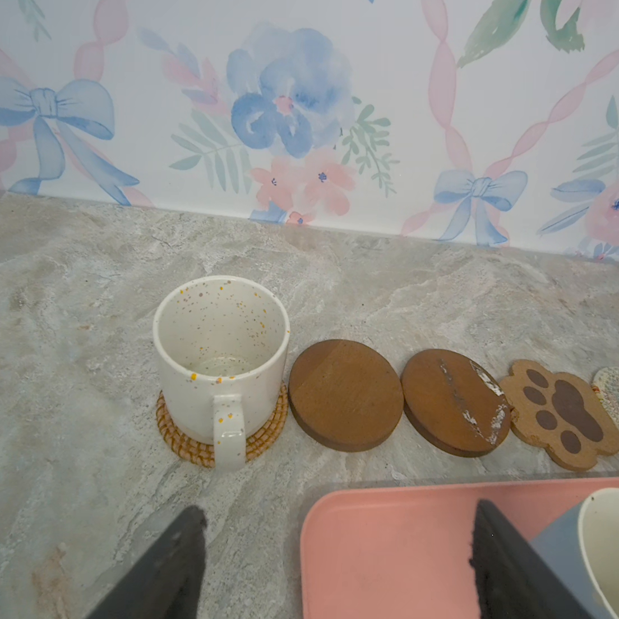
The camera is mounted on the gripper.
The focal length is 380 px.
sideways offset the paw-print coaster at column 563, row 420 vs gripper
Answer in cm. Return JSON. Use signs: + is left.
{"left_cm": -23.1}
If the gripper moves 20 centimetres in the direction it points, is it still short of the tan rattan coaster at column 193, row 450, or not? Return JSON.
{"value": false}
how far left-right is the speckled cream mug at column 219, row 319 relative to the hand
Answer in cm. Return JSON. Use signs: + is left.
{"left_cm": 9.2}
